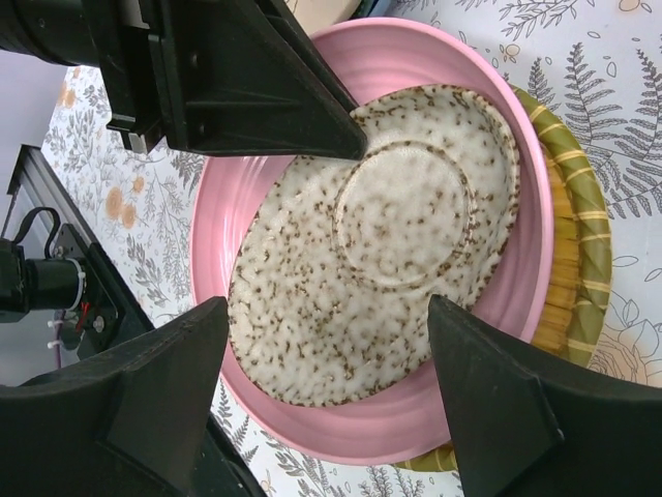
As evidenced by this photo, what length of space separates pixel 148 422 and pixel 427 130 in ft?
0.483

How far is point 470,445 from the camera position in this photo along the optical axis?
10.6 centimetres

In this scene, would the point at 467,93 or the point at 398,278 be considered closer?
the point at 467,93

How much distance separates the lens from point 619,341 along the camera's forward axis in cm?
19.8

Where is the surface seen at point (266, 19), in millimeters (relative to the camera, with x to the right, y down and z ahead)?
(-24, -87, 151)

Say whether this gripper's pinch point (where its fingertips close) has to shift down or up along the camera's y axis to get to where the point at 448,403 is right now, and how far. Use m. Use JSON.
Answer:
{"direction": "down", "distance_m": 0.027}

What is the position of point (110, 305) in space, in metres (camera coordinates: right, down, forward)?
(-0.258, 0.062, 0.471)

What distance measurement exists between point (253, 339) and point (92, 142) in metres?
0.459

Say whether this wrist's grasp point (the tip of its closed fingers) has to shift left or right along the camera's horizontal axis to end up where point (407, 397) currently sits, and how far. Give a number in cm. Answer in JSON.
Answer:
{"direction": "right", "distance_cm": 3.3}

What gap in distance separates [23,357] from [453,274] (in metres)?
0.697

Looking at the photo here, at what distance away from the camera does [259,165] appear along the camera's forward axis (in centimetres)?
24.0

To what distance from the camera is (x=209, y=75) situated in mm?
164

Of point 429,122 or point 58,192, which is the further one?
point 58,192

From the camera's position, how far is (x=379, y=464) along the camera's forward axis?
6.27 inches

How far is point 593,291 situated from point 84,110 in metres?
0.637

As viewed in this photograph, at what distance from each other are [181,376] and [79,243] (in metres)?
0.515

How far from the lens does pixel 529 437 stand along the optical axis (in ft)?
0.241

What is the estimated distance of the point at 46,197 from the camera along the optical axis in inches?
24.13

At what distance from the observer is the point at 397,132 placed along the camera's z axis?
18.1 centimetres

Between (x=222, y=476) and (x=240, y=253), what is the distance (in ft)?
0.777

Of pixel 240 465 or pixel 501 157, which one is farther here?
pixel 240 465

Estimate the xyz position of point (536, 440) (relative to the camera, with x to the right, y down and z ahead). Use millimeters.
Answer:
(36, 33, 71)

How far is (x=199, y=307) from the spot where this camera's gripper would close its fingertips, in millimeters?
46

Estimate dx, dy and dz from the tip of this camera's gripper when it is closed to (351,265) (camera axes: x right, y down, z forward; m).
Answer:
(0.011, -0.013, 0.044)

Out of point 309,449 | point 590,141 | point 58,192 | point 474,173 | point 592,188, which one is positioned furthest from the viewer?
point 58,192

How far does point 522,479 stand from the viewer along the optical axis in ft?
0.252

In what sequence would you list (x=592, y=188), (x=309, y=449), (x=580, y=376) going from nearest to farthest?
(x=580, y=376) < (x=592, y=188) < (x=309, y=449)
